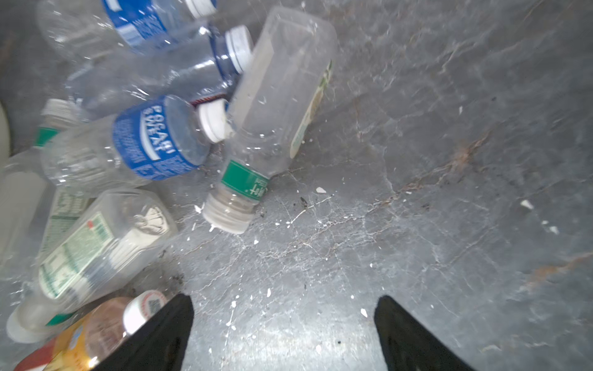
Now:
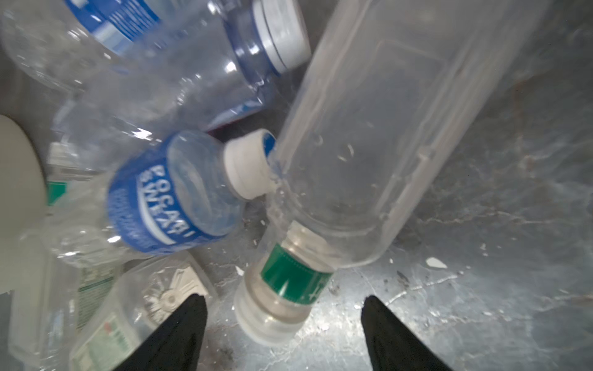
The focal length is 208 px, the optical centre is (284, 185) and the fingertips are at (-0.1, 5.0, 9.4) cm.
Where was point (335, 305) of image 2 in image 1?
[263, 224]
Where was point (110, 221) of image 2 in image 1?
[113, 139]
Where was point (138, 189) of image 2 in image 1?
[141, 118]
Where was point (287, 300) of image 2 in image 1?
[238, 192]
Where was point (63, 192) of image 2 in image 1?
[55, 134]
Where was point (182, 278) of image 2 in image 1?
[152, 210]
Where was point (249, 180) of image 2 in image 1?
[215, 125]
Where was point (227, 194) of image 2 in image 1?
[200, 136]
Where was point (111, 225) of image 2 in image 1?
[113, 144]
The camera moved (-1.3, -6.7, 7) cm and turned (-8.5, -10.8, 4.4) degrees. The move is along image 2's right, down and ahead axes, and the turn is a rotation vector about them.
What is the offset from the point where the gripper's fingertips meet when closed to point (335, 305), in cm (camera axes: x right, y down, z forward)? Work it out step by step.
In image 1: (263, 224)
Lens distortion: small
Without the rotation = (263, 224) rotated by (8.5, 10.8, -4.4) degrees = (304, 193)
Parallax in y = 193 − 305 = -112 px
Pixels from centre = 193 − 185 = 8 px
Depth = (focal length × move down − pixels from centre × move ahead) / parallax = (208 × (-6.7) − 8 × 7) / (-112) = (-1393.6 − 56) / (-112) = -1449.6 / (-112) = 12.9 cm
Right of the camera ≈ 3.2 cm
Down from the camera ≈ 7.0 cm
Offset = (right, down, depth) − fingertips = (3.2, 7.0, 12.9) − (-0.1, 5.0, 9.4) = (3.3, 2.0, 3.5) cm
Between the fingers? no
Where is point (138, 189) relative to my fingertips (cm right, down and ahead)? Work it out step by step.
In image 1: (141, 118)
Lens distortion: small
Without the rotation = (141, 118) rotated by (8.5, 10.8, -4.4) degrees = (182, 101)
Parallax in y = 101 − 189 = -88 px
Pixels from centre = 101 − 185 = -84 px
Depth = (focal length × move down − pixels from centre × move ahead) / parallax = (208 × (-6.7) − (-84) × 7) / (-88) = (-1393.6 − (-588)) / (-88) = -805.6 / (-88) = 9.2 cm
Right of the camera = (x − centre x) × depth / focal length = (138 − 284) × 9.2 / 208 = -6.5 cm
Down from the camera = (y − centre y) × depth / focal length = (189 − 185) × 9.2 / 208 = 0.2 cm
Offset = (right, down, depth) − fingertips = (-6.5, 0.2, 9.2) − (-0.1, 5.0, 9.4) = (-6.4, -4.8, -0.2) cm
Between the fingers? no
